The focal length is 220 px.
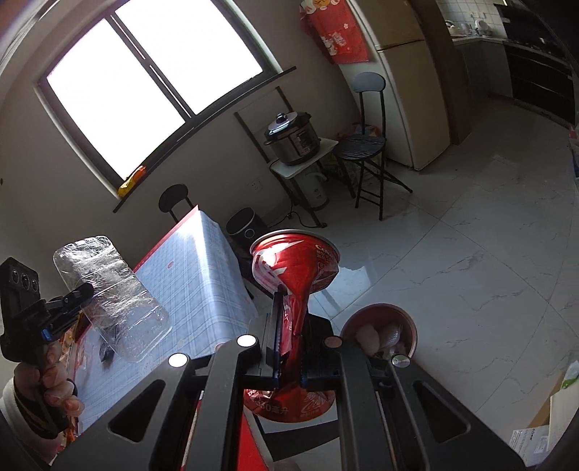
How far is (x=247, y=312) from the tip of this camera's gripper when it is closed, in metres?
0.332

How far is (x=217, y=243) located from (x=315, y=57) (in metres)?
1.478

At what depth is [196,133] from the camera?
3.939ft

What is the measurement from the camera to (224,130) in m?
1.271

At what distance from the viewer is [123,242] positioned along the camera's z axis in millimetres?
1303

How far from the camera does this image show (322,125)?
1491mm

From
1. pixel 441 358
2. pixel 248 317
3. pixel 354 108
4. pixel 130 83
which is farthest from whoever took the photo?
pixel 354 108

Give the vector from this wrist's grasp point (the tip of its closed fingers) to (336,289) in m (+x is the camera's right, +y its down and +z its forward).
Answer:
(0.244, 0.211, 0.964)

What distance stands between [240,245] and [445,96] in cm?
182.7

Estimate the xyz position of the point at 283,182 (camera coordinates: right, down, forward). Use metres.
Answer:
(-0.038, -0.426, 1.597)

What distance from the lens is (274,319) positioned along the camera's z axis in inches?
3.59

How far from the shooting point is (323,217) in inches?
58.37

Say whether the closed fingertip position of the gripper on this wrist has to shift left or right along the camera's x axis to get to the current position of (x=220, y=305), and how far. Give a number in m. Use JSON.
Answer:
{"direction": "left", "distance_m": 0.120}

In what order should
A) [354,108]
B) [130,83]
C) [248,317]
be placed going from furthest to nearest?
[354,108], [130,83], [248,317]

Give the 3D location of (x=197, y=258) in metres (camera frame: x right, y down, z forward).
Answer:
(-0.216, 0.041, 0.496)

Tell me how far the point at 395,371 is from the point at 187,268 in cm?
51.4

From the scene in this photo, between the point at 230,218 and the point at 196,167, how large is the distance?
17.44 inches

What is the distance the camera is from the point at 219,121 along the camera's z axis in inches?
48.16

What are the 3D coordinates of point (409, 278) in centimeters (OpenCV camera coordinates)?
(56.4, 17.4, 92.4)

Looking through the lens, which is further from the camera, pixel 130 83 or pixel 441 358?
pixel 130 83

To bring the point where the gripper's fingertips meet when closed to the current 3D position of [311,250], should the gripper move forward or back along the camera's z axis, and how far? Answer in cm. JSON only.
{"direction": "back", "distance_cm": 3.0}

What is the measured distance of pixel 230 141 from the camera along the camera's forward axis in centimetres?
132.1

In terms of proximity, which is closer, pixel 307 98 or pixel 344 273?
pixel 344 273

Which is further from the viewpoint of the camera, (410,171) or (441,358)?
(410,171)

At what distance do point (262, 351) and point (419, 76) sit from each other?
1520mm

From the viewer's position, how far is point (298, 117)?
1.065m

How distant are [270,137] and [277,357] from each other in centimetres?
121.6
